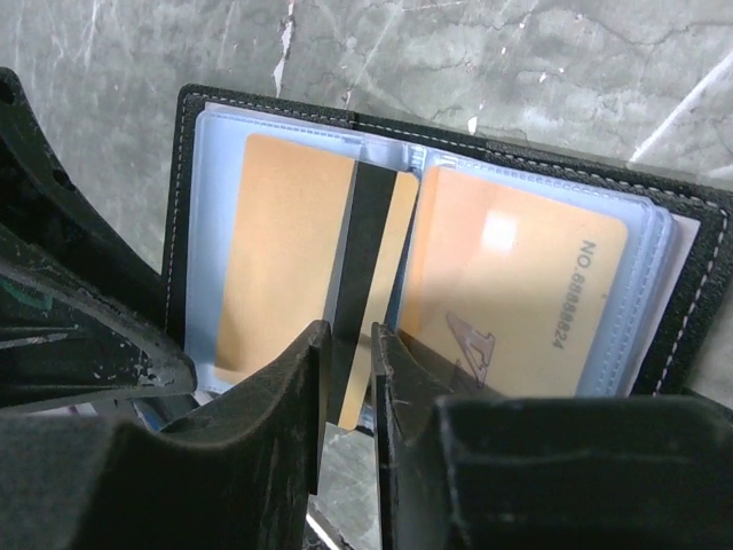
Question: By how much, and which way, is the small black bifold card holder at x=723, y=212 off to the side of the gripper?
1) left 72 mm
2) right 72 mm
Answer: 2

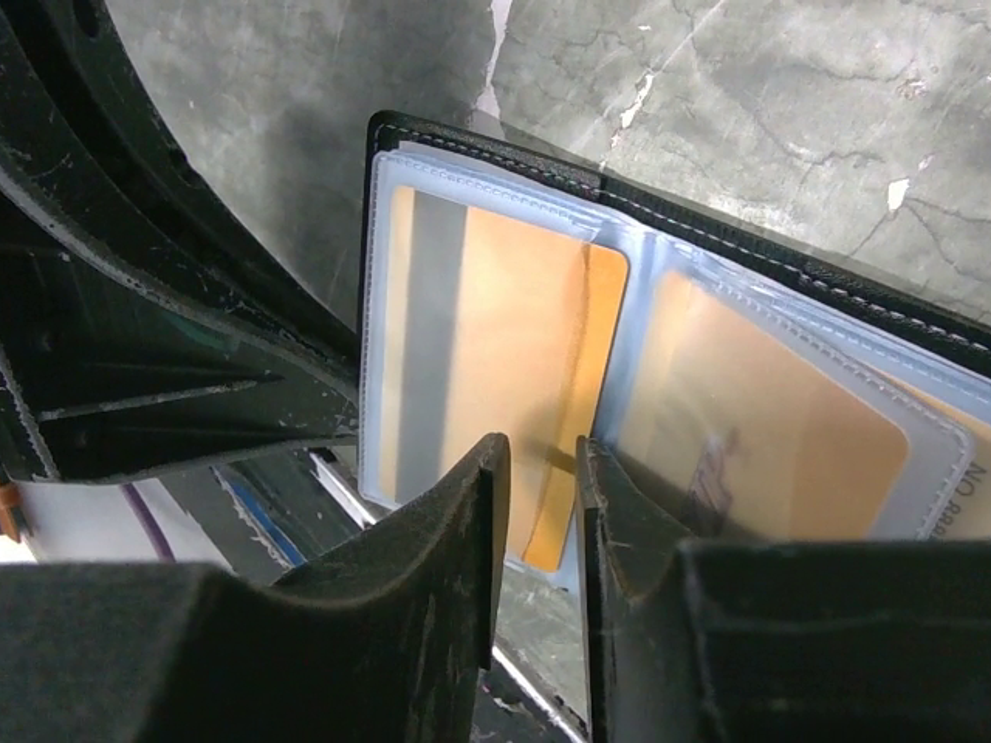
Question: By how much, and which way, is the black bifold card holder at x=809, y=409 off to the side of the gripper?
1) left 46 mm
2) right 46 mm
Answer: 2

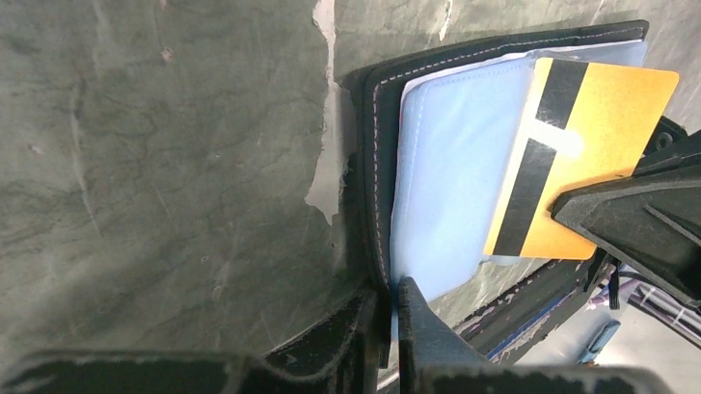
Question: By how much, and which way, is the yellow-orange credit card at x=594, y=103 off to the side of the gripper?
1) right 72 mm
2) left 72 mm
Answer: 1

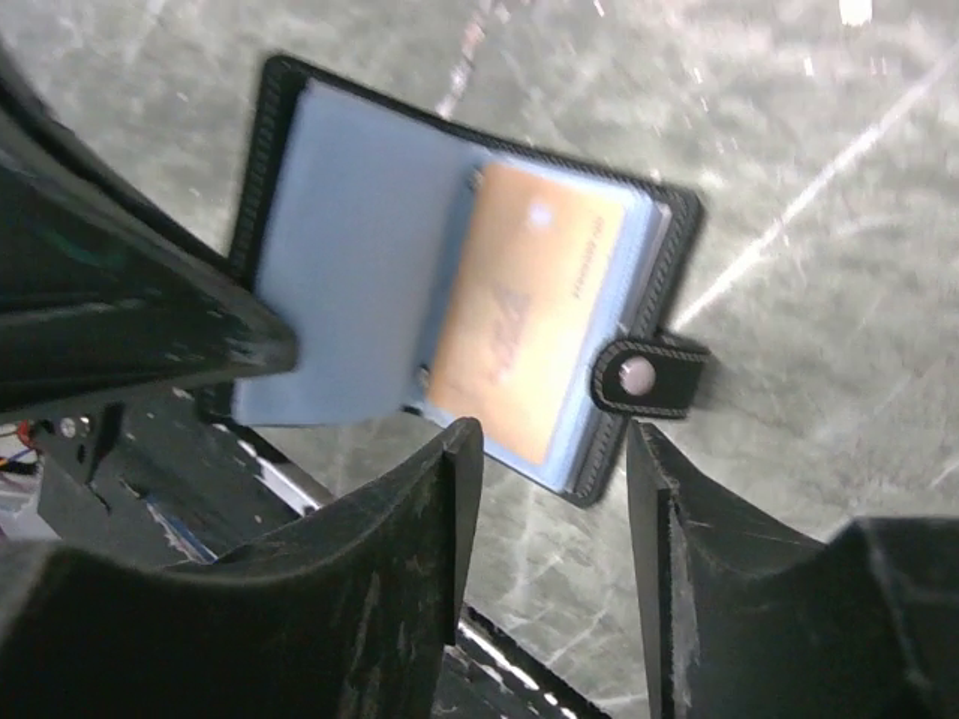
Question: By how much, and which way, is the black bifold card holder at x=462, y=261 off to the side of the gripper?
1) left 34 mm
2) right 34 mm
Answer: 1

